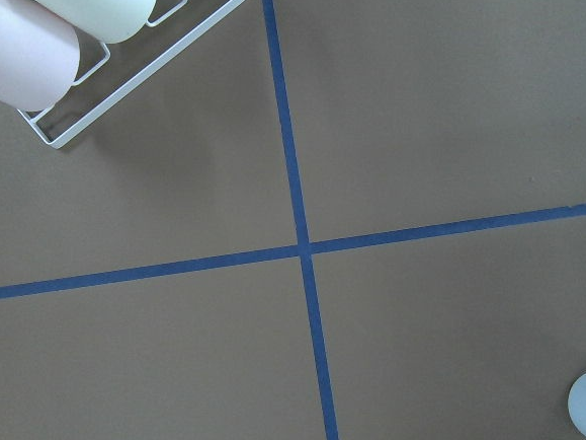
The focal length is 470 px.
depth at pixel (159,364)	39.5 centimeters
the cup rack at (154,69) range from camera	42.1 centimeters
real distance pixel (495,345) to pixel (458,423)	7.1 centimeters
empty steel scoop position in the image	Not in frame
